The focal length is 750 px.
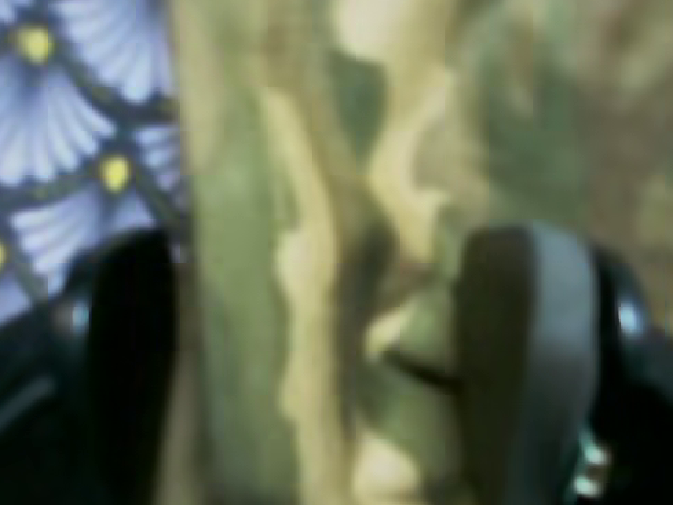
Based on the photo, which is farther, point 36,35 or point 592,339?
point 36,35

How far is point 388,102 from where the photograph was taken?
0.117 m

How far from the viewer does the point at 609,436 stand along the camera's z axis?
85 millimetres

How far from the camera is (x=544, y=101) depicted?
11.8 centimetres

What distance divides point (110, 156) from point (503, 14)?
72 mm

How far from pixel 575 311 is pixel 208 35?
0.066m

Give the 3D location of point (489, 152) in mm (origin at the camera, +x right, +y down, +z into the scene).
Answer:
(24, -15, 119)

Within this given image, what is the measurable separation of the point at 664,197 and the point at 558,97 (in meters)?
0.022

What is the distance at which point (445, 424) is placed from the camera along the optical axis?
0.112m

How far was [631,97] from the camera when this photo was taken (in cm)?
11.7

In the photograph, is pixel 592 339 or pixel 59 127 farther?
pixel 59 127

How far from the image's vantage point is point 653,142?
0.116 meters

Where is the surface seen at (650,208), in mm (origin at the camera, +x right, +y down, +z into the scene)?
(48, -6, 115)

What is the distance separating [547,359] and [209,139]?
0.188ft

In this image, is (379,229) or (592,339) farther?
(379,229)

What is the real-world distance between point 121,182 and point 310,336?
53mm

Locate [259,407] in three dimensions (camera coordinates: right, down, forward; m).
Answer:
(-0.011, 0.022, 0.104)

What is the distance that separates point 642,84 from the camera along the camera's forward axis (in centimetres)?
11.7

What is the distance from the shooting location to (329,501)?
105 millimetres

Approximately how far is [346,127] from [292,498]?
0.056 meters

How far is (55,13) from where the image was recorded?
141mm
